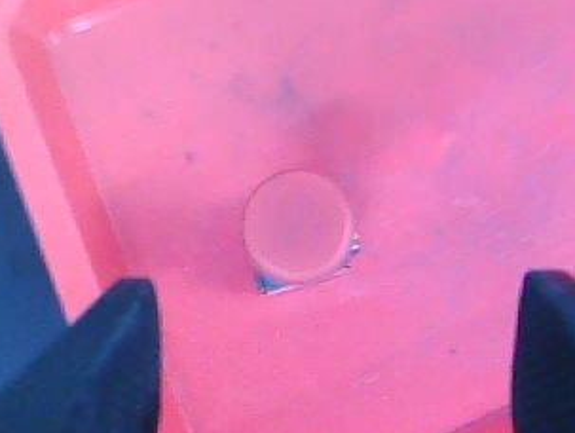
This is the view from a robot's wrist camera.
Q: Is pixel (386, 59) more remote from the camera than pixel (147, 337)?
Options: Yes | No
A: Yes
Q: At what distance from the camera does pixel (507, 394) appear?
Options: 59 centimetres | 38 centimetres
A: 38 centimetres
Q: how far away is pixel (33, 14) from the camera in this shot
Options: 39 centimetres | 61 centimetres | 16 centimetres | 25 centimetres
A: 39 centimetres
